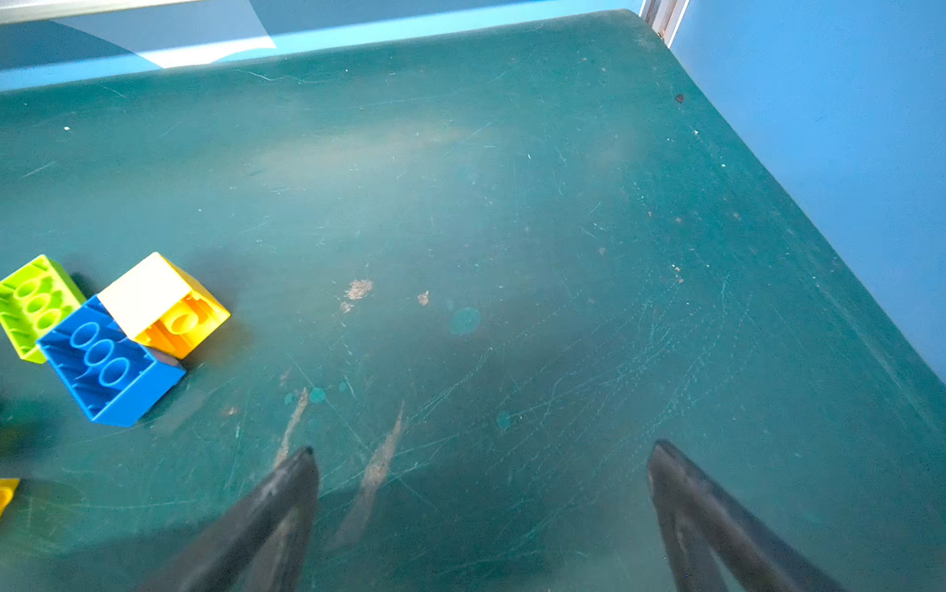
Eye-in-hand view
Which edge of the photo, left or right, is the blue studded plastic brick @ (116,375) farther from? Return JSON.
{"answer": "right"}
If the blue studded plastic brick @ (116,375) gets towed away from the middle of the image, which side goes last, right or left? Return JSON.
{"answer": "right"}
